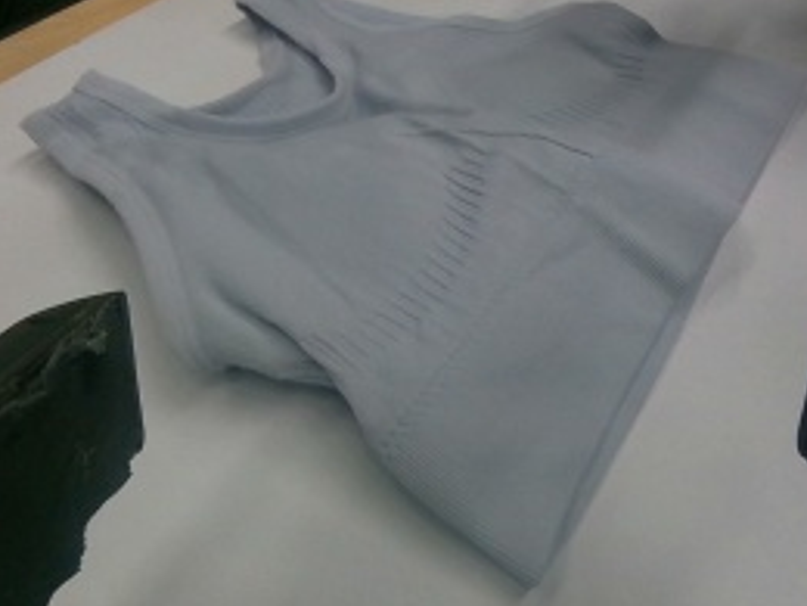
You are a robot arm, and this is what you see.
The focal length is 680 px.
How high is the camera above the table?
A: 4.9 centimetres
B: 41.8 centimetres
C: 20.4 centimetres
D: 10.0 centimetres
C: 20.4 centimetres
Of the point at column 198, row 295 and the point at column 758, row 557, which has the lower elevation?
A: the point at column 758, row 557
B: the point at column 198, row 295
A: the point at column 758, row 557
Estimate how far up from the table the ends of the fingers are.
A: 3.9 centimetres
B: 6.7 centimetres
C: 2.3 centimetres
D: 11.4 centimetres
D: 11.4 centimetres
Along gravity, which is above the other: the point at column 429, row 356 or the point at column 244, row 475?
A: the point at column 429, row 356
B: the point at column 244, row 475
A: the point at column 429, row 356
